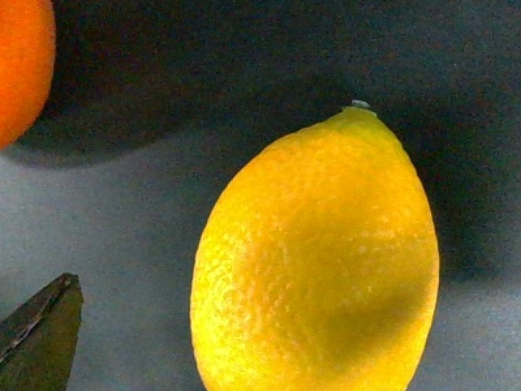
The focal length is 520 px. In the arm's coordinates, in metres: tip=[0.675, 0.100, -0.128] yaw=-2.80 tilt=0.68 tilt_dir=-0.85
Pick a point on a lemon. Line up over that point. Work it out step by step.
Lemon: pixel (314, 286)
Where the gripper would land: (304, 291)
Error right in the picture ≈ 0.002 m
Error up in the picture ≈ 0.000 m
Picture right, in the arm's axes = (cos(yaw), sin(yaw)) = (cos(-2.80), sin(-2.80)) = (-0.942, -0.335)
Picture up, in the arm's axes = (-sin(yaw), cos(yaw)) = (0.335, -0.942)
Move = error right × picture right + error up × picture up = 0.002 × (-0.942, -0.335) + 0.000 × (0.335, -0.942) = (-0.002, -0.001) m
Goal = tip + move = (0.675, 0.100) + (-0.002, -0.001) = (0.673, 0.099) m
Length of the move = √((-0.002)² + (-0.001)²) = 0.002 m
Already lined up (within 0.02 m)? 0.002 < 0.02, so yes
